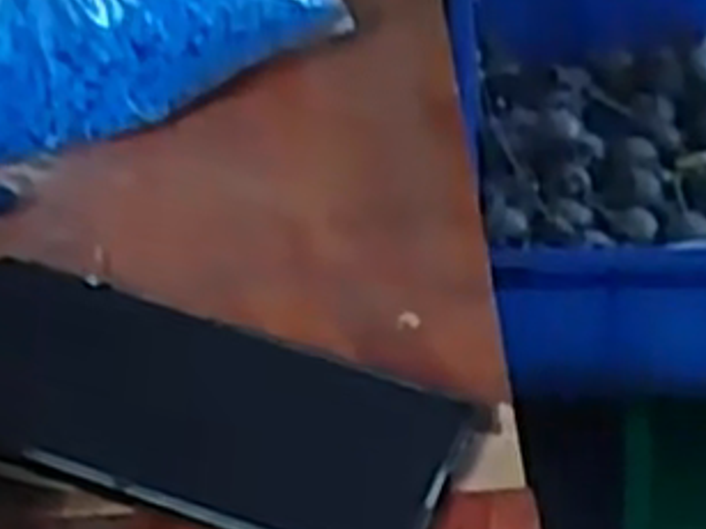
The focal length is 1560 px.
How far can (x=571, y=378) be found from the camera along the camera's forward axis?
1.00 m

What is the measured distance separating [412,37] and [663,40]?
64.7 centimetres

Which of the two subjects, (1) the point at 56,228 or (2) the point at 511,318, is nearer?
(1) the point at 56,228

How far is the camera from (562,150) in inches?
46.38

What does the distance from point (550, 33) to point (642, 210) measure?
25.8cm

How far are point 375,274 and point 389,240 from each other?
0.064 ft

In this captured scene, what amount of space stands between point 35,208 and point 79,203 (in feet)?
0.06

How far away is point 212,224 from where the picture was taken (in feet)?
1.97

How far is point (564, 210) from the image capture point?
1.14m

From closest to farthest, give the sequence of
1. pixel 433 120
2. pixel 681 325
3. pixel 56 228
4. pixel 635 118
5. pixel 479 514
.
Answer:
pixel 479 514
pixel 56 228
pixel 433 120
pixel 681 325
pixel 635 118

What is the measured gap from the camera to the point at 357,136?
0.66 metres

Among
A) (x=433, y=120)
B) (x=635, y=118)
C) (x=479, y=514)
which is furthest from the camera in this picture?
(x=635, y=118)

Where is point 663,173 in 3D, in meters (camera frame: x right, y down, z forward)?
(0.227, -0.066, 1.130)

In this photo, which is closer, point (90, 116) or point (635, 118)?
point (90, 116)

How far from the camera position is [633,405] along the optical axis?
1.02 metres

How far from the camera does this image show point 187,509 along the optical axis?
46.0 cm

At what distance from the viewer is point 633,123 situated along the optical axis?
122.6 cm

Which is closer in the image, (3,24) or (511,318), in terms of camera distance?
(3,24)

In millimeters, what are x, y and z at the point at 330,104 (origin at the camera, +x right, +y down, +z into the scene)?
(-10, -70, 685)

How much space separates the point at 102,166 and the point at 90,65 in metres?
0.05

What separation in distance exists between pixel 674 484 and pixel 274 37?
520 mm

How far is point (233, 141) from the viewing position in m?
0.65

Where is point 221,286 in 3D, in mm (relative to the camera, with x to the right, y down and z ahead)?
(-47, 8, 568)
